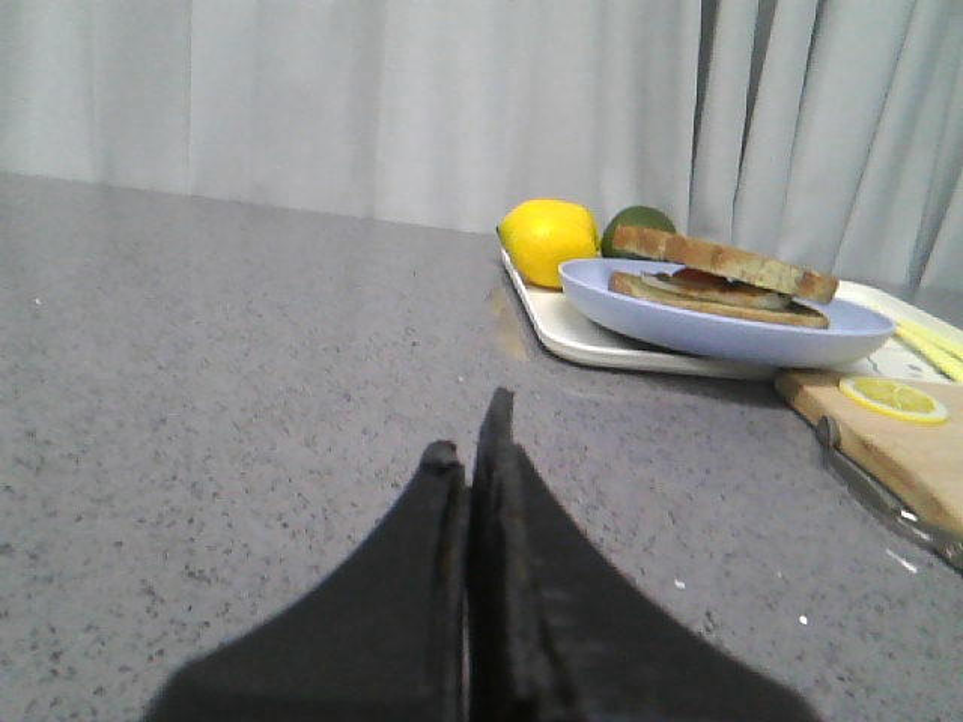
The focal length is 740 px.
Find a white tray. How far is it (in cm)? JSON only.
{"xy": [577, 339], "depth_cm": 50.3}
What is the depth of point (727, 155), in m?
0.780
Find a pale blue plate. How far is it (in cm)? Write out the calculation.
Pixel: (804, 342)
Edges: (563, 283), (875, 349)
Size in pixels = √((875 - 563)² + (349 - 283)²) = 319 px
Physical size ≈ 19.1 cm
Distance = focal length · physical size / size in pixels = 740 · 19.1 / 319 = 44.3 cm
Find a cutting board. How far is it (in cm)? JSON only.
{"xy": [914, 458], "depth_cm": 36.1}
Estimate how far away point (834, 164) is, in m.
0.801
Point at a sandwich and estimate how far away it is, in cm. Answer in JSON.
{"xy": [730, 282], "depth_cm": 50.8}
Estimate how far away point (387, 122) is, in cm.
74.1
